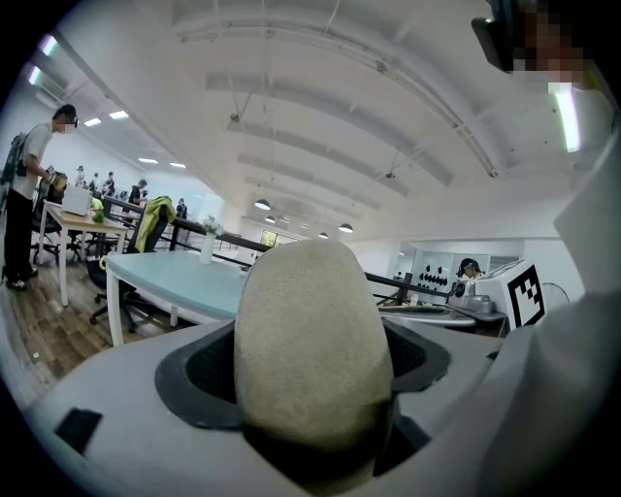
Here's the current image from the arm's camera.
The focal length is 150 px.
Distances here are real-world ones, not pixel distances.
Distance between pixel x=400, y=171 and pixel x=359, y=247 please 390.9 centimetres
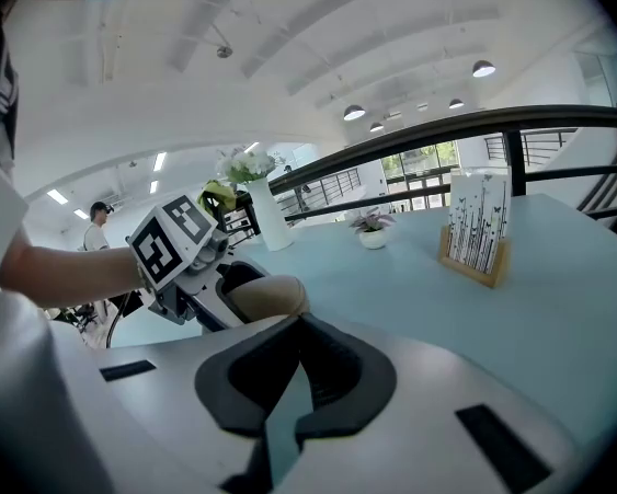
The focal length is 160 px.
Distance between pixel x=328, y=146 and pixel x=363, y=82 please 232.0 centimetres
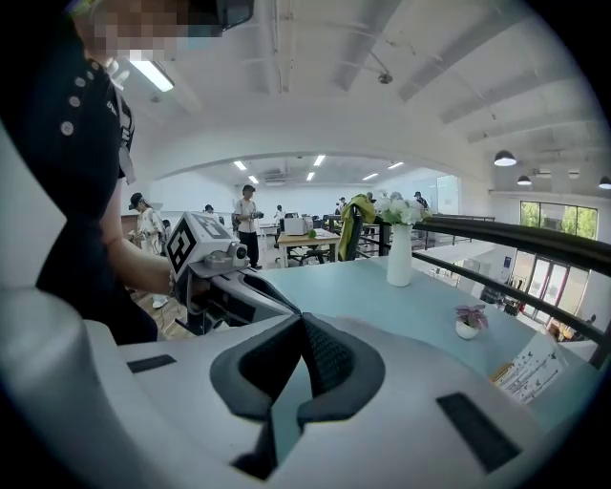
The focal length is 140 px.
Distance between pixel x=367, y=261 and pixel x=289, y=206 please 511.2 centimetres
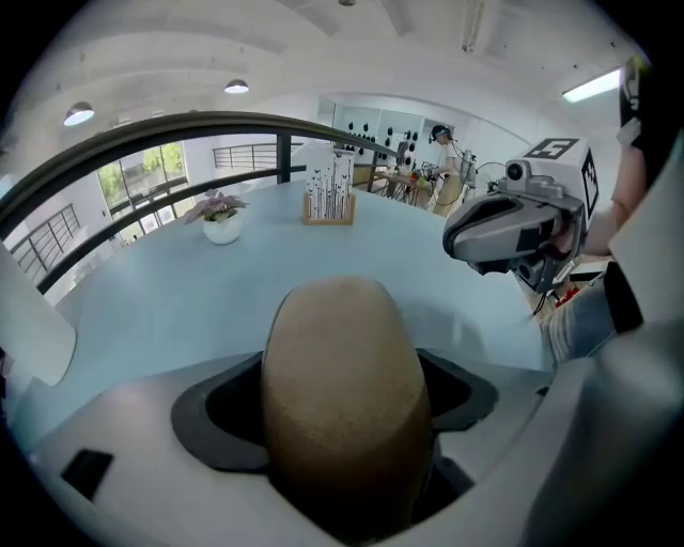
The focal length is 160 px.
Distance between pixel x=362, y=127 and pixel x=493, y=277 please 581.4 centimetres
